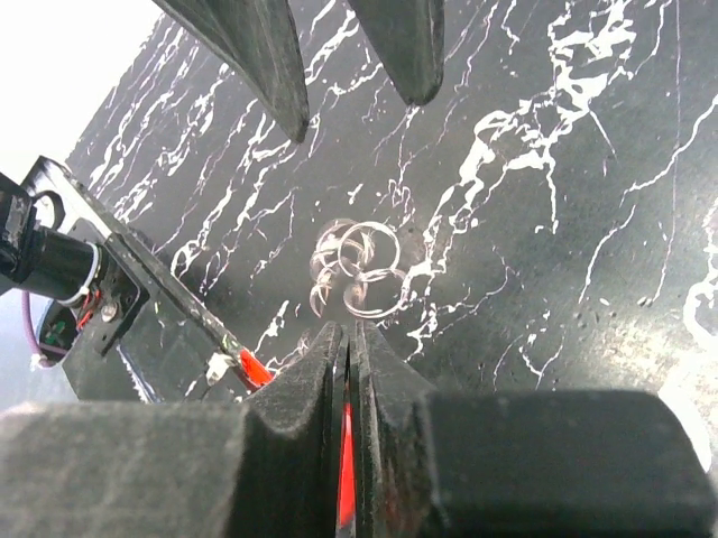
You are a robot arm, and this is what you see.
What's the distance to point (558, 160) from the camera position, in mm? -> 237 millimetres.
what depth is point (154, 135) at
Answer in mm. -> 493 millimetres.
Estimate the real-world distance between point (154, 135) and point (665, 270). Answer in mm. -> 498 millimetres.
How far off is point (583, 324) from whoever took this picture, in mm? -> 202 millimetres.
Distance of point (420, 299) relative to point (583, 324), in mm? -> 84 millimetres.
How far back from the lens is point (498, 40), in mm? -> 287 millimetres.
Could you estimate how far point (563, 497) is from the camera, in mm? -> 30 millimetres.
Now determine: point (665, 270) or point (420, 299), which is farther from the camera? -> Point (420, 299).
